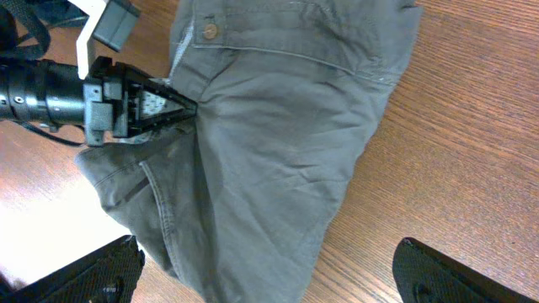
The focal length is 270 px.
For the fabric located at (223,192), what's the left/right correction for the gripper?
Left: 4.8 cm.
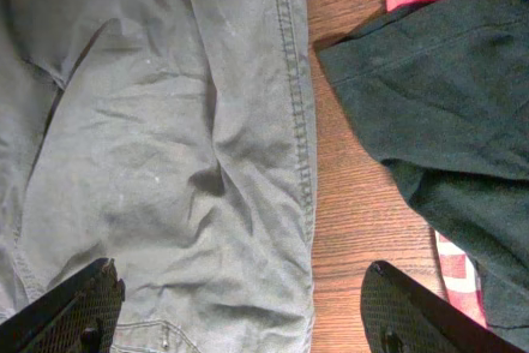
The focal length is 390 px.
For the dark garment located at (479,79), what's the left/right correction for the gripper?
Right: 13.2 cm.
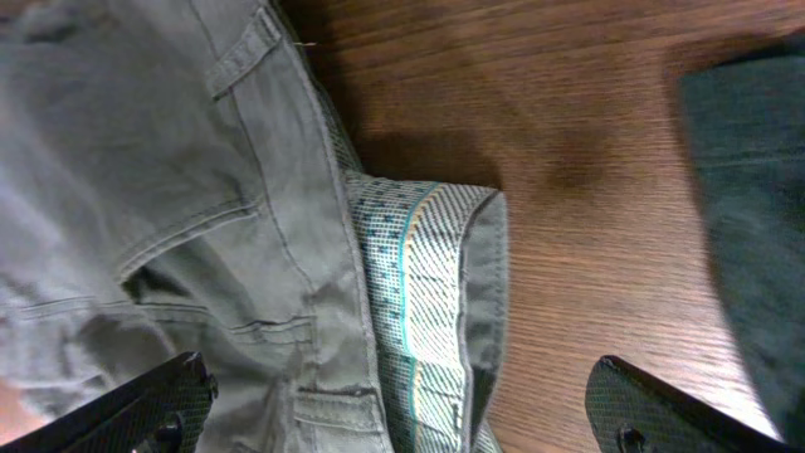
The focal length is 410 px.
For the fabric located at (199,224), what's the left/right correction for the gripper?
Left: 8.6 cm.
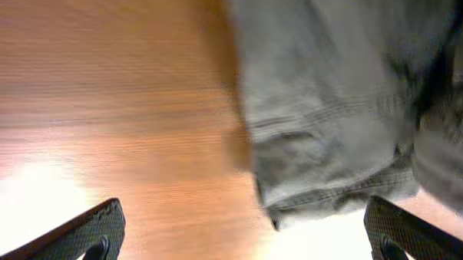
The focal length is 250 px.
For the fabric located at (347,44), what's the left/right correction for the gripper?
Right: 8.5 cm.
